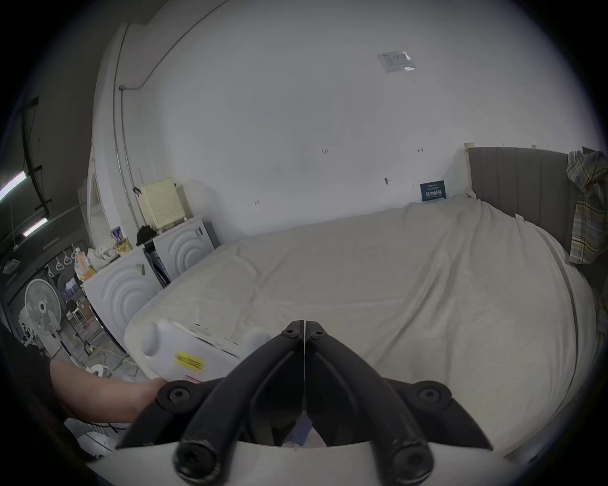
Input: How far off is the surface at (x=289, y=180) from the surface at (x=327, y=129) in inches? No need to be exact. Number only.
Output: 18
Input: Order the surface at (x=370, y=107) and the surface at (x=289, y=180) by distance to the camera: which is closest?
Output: surface at (x=370, y=107)
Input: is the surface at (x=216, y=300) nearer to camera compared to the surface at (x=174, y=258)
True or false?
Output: True.
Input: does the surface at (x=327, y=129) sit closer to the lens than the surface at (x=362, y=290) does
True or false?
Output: False.
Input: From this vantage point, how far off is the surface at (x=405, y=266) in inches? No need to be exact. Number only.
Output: 19
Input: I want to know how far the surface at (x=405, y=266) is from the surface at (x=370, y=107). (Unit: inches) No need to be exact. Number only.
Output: 40
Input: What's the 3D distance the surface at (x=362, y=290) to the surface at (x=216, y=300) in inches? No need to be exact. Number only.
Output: 22
